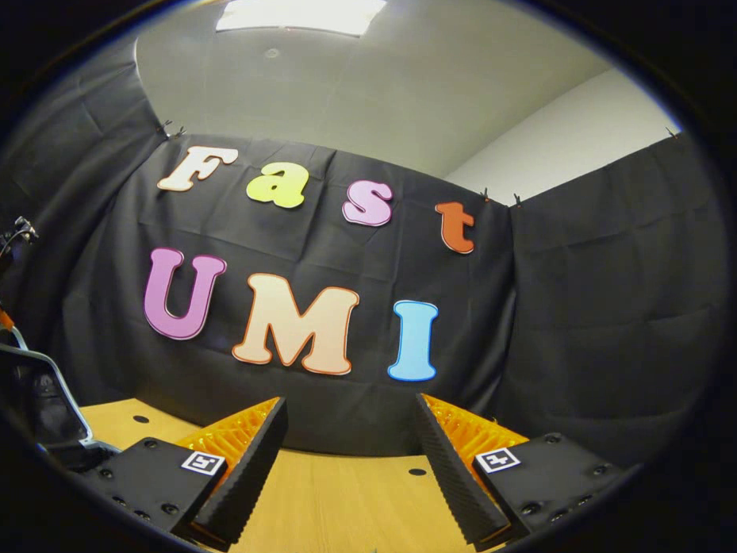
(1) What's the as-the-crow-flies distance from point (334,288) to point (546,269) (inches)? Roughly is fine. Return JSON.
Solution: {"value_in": 9}
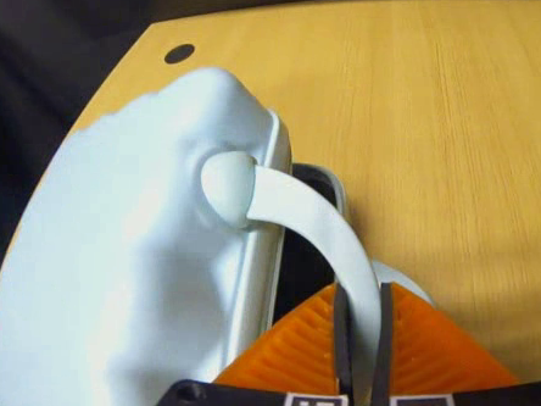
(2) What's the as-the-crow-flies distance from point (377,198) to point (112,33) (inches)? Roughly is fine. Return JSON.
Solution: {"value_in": 27}
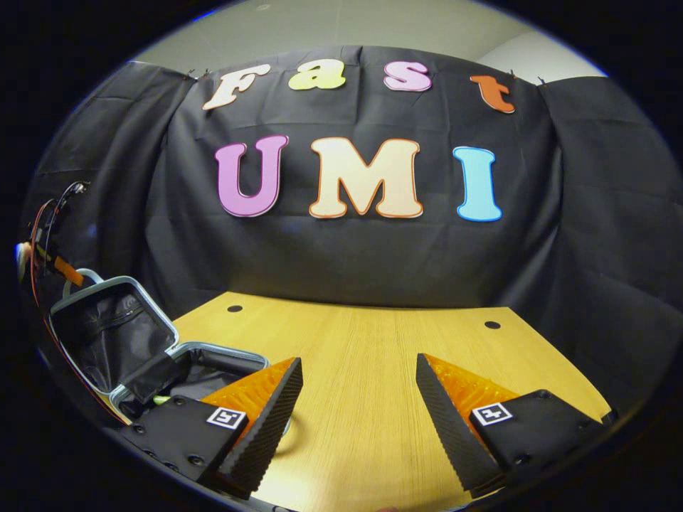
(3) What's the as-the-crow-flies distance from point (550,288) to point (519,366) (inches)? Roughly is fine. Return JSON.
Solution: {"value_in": 25}
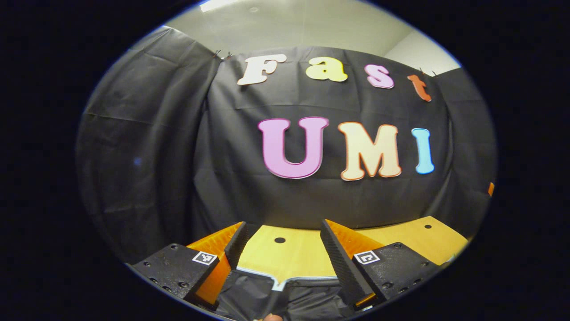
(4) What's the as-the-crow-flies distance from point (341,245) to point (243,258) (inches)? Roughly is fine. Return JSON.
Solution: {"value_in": 20}
